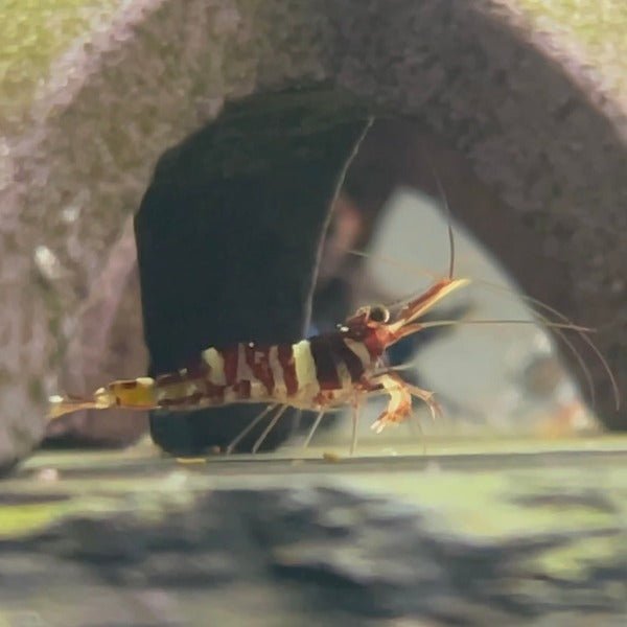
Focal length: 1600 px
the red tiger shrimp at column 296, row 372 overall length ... 3 centimetres
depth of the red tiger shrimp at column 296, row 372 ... 9 centimetres
